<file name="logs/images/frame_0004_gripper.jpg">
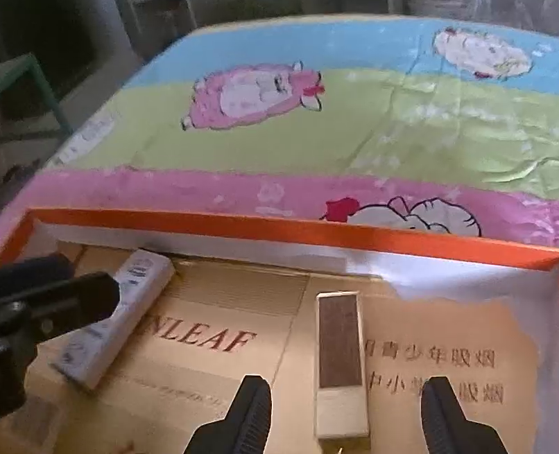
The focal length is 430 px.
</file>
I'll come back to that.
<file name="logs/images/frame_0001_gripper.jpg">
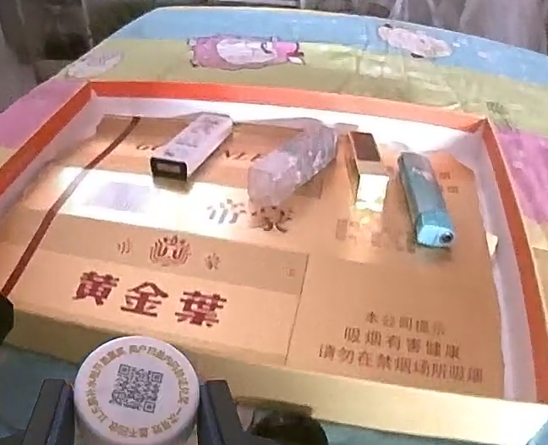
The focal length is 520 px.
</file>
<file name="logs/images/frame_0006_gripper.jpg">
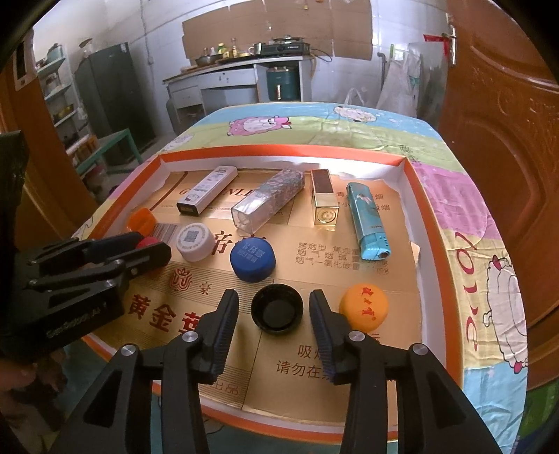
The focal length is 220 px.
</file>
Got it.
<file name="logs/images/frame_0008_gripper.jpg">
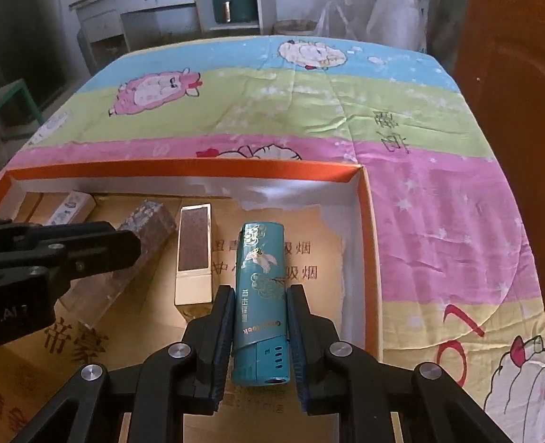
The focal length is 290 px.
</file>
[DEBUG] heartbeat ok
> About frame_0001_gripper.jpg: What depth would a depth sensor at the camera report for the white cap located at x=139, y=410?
108 mm
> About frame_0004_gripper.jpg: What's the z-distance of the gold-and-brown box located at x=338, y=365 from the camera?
142 mm
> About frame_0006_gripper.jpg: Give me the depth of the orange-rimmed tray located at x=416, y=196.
156 mm
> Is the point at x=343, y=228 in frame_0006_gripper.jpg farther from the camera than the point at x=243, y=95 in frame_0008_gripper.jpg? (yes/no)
no
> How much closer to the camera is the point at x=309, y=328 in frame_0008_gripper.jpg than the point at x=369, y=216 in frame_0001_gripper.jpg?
204 mm
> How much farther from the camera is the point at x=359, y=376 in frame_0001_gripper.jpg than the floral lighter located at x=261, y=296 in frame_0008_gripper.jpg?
97 mm
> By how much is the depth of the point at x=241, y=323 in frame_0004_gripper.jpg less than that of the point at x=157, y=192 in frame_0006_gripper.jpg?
52 mm
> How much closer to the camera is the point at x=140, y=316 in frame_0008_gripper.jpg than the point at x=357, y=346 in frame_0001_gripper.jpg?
94 mm
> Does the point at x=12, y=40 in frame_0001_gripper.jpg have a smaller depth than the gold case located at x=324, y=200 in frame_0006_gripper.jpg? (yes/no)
no
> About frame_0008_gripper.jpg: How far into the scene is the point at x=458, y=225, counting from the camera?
164 mm
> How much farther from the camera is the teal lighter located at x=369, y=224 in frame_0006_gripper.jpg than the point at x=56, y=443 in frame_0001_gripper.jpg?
65 mm
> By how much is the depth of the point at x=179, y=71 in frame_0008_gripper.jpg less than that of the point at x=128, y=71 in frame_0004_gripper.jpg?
1904 mm
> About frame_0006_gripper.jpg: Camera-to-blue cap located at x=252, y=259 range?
134 mm
